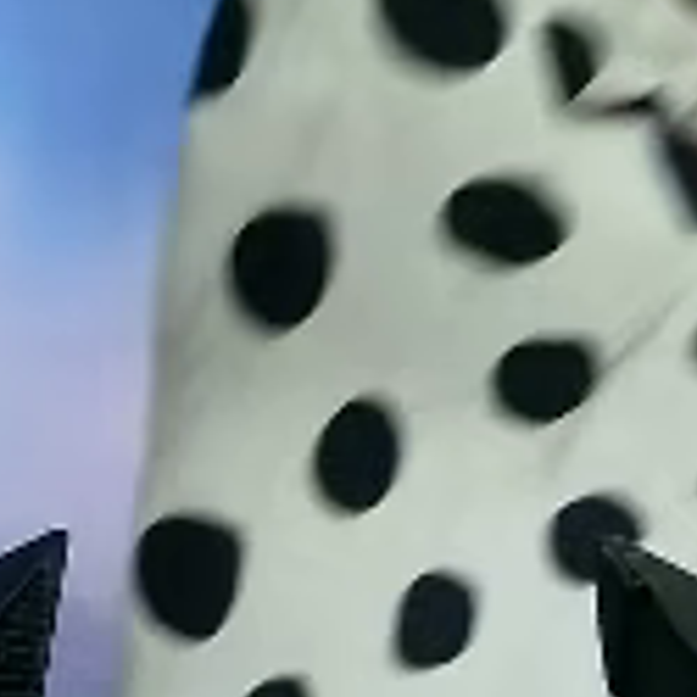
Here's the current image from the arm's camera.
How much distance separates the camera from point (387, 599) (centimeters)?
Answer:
31.6 centimeters
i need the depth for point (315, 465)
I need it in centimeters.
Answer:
29.7 centimeters
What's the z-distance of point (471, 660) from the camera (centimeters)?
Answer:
33.4 centimeters
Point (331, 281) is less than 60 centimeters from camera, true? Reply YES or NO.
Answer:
YES
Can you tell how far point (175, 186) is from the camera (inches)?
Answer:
10.5 inches
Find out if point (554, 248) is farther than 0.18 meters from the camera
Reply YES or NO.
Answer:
YES
